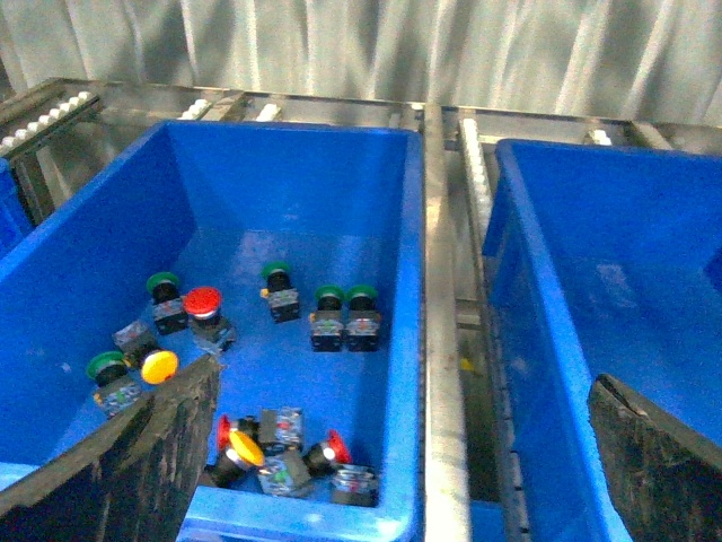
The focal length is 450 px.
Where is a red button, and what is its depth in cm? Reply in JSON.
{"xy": [203, 300], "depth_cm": 51.2}
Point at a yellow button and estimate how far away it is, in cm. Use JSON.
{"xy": [158, 366], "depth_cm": 47.2}
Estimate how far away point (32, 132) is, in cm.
88.4
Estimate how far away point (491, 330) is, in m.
0.533
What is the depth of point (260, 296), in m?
0.598
